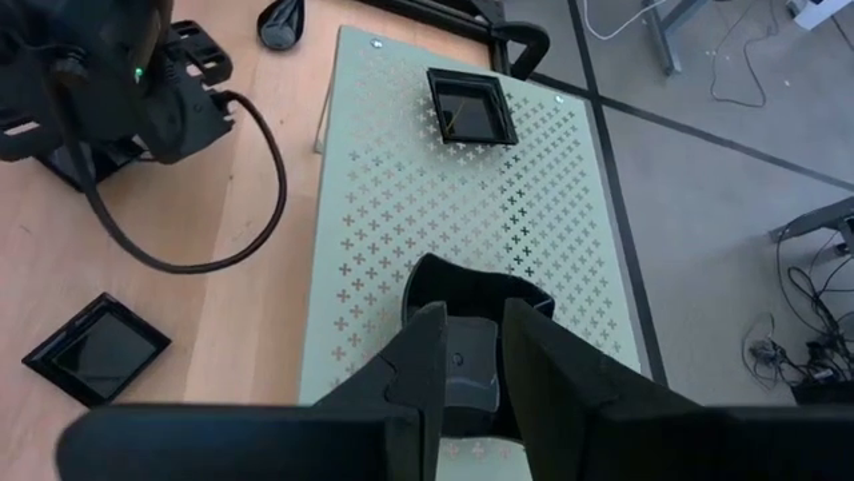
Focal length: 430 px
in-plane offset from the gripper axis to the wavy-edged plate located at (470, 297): right: 1.3 centimetres; down: 6.1 centimetres
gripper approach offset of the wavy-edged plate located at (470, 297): 12.8 centimetres
